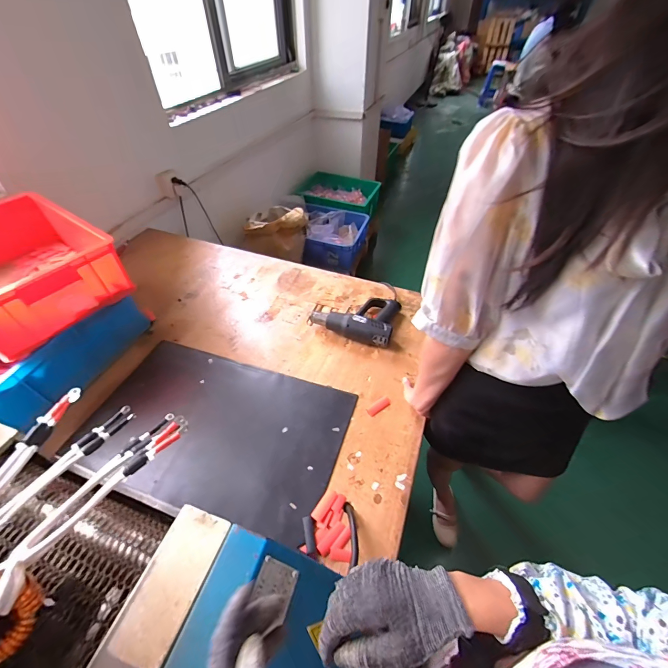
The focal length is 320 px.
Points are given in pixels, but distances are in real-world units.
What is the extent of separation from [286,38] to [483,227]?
8.062 ft

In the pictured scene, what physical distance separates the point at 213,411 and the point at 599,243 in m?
0.773

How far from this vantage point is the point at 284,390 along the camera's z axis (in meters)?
0.813

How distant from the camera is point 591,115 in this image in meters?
0.306

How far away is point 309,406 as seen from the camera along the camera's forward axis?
0.779 m

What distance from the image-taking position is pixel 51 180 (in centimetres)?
104.2

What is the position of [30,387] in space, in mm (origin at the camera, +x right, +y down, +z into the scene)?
(-644, 114, 682)

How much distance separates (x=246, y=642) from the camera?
263mm

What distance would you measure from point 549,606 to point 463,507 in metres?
1.058

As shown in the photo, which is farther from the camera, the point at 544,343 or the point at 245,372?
the point at 245,372

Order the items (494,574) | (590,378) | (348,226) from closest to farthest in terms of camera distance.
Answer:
1. (494,574)
2. (590,378)
3. (348,226)

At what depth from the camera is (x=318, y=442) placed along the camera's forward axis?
719mm

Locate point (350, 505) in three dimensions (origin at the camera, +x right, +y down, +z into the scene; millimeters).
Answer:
(33, 337, 633)

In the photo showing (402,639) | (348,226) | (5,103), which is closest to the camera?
(402,639)

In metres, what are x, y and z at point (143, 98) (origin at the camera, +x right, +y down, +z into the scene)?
(-0.727, -0.898, 1.226)

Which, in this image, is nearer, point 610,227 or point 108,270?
point 610,227

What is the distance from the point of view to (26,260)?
0.894 meters

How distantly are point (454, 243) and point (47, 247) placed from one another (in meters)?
1.111

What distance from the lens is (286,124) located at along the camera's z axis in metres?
2.428

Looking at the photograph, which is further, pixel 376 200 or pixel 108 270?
pixel 376 200

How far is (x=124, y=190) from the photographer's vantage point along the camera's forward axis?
1.264 meters

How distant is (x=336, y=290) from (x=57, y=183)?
979 mm

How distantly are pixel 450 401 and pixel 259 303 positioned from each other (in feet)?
2.156
